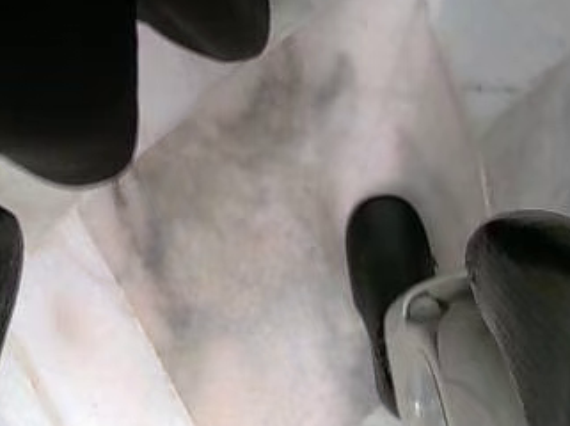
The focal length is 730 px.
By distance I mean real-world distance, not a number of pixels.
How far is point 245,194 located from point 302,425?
8.25 inches

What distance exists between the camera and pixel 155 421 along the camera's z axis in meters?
0.657

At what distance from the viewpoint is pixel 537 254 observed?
8.9 centimetres

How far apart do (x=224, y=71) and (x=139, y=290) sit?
0.211 meters

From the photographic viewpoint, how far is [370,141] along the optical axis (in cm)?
63.5

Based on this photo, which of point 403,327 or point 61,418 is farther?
point 61,418

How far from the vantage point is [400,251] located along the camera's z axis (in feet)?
2.001

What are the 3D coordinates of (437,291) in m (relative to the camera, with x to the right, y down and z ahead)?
(0.069, 0.036, 0.345)

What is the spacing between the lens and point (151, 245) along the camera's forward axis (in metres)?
0.648

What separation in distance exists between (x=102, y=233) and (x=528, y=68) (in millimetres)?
396

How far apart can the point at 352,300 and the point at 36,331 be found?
292 millimetres

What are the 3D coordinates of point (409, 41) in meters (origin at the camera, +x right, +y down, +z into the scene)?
(0.105, -0.147, 0.629)

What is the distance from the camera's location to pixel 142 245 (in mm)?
649

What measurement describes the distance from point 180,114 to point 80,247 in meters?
0.153

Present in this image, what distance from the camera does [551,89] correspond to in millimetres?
628

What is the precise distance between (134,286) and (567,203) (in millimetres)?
379

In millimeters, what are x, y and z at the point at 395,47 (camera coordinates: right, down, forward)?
(93, -143, 630)

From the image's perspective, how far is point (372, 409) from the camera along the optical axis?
645mm

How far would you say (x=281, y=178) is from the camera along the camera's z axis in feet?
2.100

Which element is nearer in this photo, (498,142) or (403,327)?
(403,327)

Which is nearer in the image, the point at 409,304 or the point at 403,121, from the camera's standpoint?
the point at 409,304
